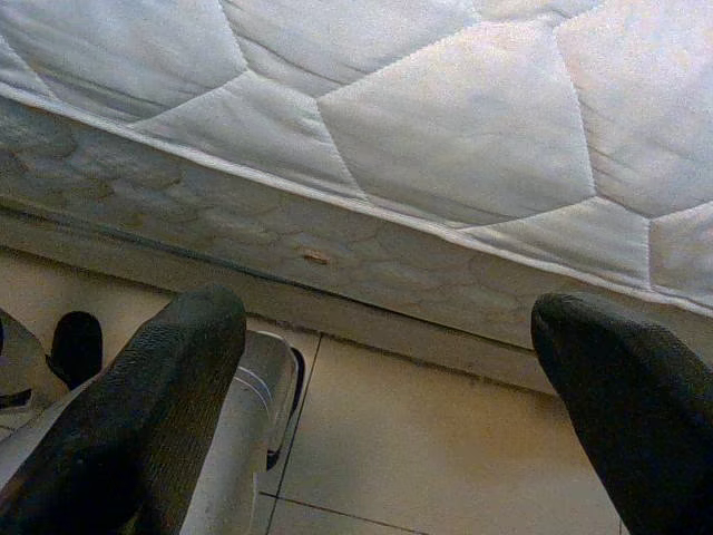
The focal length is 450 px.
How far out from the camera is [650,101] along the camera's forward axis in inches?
8.36

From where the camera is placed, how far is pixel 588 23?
0.207 meters

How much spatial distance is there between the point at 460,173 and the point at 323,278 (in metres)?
0.223

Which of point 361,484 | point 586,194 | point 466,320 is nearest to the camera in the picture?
point 586,194

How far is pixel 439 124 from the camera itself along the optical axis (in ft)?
0.722

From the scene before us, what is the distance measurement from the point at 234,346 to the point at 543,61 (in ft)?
0.643

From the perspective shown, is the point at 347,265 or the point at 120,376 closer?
the point at 120,376

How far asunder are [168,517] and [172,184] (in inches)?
10.78

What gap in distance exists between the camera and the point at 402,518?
0.651m

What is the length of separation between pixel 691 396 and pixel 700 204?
22.3cm

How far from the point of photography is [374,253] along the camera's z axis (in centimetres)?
33.4

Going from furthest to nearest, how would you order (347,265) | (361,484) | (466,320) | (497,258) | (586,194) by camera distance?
(361,484), (466,320), (347,265), (497,258), (586,194)

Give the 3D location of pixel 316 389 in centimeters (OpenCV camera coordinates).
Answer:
(-6.3, 19.0, 67.6)

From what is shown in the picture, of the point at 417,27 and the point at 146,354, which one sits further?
the point at 417,27

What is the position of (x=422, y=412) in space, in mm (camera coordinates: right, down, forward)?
(98, 228, 682)

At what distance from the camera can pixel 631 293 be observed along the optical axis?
0.941ft

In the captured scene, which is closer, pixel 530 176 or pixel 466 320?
pixel 530 176

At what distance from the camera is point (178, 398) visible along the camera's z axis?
6.5cm

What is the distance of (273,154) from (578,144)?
158 millimetres

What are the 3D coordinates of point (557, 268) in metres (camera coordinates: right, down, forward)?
(0.125, 0.003, 0.280)

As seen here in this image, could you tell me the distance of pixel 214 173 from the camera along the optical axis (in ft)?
0.893

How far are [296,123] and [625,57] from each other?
0.160 m

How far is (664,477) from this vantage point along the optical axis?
0.066 meters
